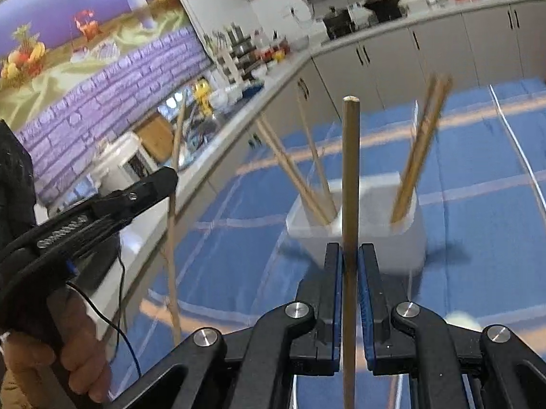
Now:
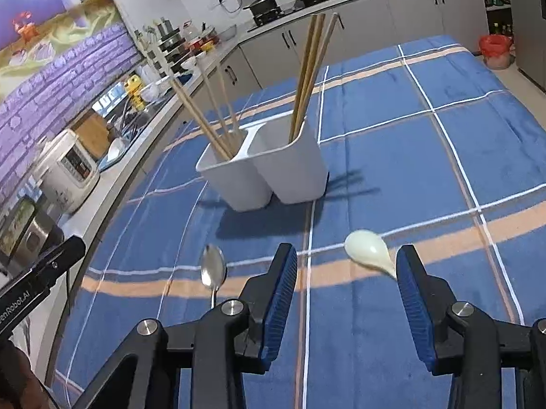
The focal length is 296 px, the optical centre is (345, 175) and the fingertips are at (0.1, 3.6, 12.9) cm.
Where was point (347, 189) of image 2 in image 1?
[447, 262]
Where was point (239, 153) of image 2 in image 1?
[337, 219]
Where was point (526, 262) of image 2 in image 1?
out of view
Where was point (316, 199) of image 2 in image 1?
[413, 273]
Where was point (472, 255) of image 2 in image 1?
out of view
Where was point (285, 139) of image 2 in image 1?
[389, 211]
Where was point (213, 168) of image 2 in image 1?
[306, 230]
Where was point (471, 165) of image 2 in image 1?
out of view
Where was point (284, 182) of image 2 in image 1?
[382, 250]
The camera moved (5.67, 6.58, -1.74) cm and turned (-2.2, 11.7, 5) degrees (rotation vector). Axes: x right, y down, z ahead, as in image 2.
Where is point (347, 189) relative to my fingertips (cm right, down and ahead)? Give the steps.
In image 1: (447, 262)
Lens distortion: too large to triangulate
Depth ≈ 36.3 cm
Right of the camera = (x − centre x) × depth ÷ focal length = (347 − 345) × 36.3 ÷ 296 = 0.2 cm
Down from the camera = (y − centre y) × depth ÷ focal length = (189 − 175) × 36.3 ÷ 296 = 1.7 cm
From the fingertips = (right, down, depth) − fingertips = (0.2, 1.7, 36.3) − (0.1, 3.6, 12.9) = (0.1, -1.9, 23.4) cm
Is that point where the fingertips would close? no
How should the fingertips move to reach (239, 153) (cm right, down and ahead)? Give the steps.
In image 1: (337, 219)
Lens distortion: small
With the camera's turn undone = (337, 219) rotated by (2.2, -11.7, -5) degrees = (279, 212)
Disparity in y = 212 − 153 = 59 px
Pixels from centre = 212 − 175 = 37 px
Depth = (focal length × move down − pixels from centre × move ahead) ÷ disparity = (296 × 6.58 − 37 × (-1.74)) ÷ 59 = (1947.68 − (-64.38)) ÷ 59 = 2012.06 ÷ 59 = 34.1 cm
Right of the camera ≈ -12.8 cm
Down from the camera ≈ -2.6 cm
From the fingertips = (right, down, depth) − fingertips = (-12.8, -2.6, 34.1) − (0.1, 3.6, 12.9) = (-12.9, -6.2, 21.2) cm
Is that point where the fingertips would close? no
